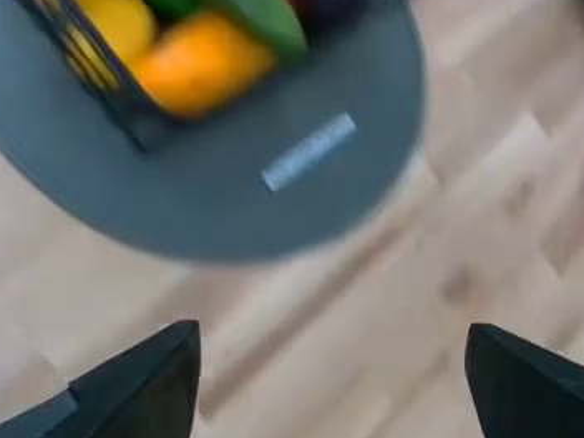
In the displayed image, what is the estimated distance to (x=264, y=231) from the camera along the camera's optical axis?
0.392 m

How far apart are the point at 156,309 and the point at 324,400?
0.135 meters

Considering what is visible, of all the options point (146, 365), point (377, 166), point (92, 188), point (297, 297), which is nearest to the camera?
point (146, 365)

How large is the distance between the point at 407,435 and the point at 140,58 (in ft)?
1.067

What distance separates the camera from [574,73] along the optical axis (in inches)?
22.72

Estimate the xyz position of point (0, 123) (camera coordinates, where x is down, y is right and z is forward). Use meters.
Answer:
(-0.060, -0.185, 0.344)

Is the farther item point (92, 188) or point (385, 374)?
point (385, 374)

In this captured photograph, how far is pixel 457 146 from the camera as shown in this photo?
48.7cm

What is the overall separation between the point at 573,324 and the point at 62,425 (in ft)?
1.685

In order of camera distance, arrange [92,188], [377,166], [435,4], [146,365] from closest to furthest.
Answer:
[146,365], [92,188], [377,166], [435,4]

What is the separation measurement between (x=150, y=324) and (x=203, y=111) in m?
0.158

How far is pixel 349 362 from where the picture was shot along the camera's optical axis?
0.391 metres

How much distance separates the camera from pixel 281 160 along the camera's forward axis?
0.413 metres

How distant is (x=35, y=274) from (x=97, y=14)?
0.164 metres

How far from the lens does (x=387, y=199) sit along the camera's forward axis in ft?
1.451

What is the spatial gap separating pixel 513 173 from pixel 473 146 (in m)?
0.049

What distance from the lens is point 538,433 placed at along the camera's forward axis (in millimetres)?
79

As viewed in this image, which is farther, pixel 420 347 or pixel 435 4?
pixel 435 4

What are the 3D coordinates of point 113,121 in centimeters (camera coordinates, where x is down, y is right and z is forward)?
(-6.6, -12.1, 37.1)

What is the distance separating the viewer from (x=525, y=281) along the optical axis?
47.6 centimetres

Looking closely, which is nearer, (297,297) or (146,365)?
(146,365)

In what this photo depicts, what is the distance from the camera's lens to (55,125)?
14.02 inches

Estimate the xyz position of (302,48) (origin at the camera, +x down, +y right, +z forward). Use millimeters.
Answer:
(-114, 7, 371)
